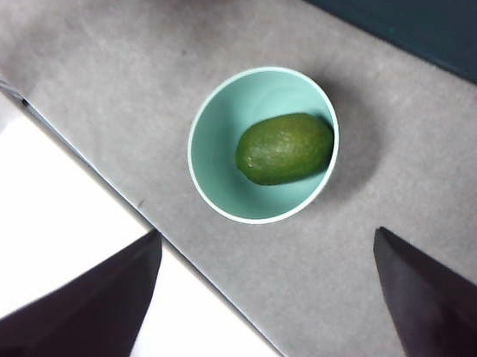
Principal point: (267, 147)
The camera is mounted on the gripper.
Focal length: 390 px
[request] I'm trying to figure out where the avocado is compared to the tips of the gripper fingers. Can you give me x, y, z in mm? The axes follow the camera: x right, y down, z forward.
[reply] [10, -28, 167]
